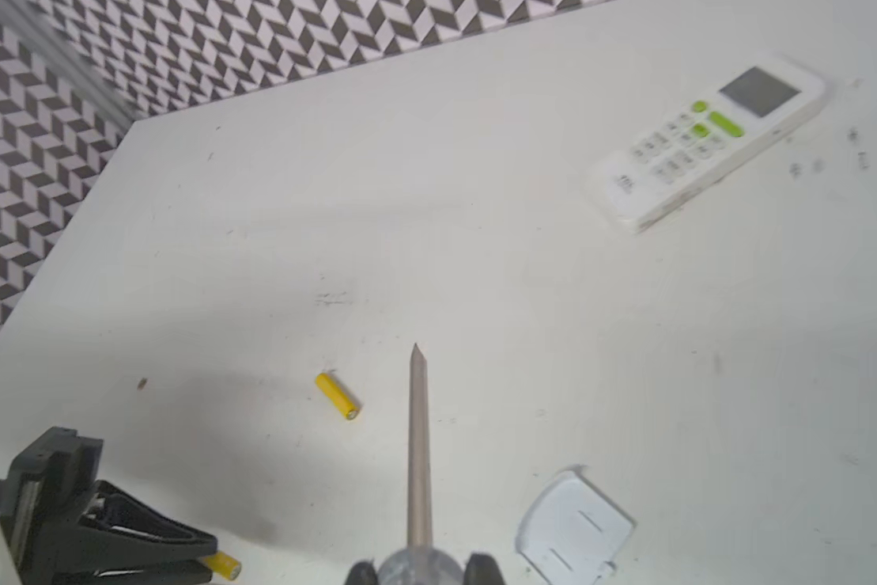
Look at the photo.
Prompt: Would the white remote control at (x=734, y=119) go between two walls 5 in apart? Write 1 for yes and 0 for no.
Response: 1

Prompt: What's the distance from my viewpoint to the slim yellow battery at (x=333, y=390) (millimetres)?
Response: around 369 mm

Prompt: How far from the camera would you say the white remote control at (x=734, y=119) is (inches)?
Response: around 12.9 in

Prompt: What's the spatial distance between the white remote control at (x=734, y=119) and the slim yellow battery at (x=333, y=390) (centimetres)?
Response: around 30.6 cm

